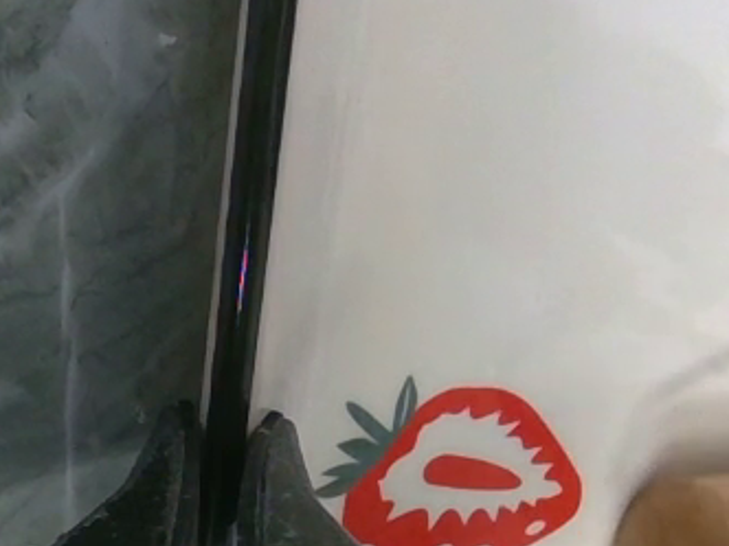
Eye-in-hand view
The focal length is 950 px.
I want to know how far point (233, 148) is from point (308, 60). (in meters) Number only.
0.016

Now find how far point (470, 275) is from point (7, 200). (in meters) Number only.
0.078

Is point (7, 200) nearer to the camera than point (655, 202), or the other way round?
point (7, 200)

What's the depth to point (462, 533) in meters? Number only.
0.192

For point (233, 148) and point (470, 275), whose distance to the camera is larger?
point (470, 275)

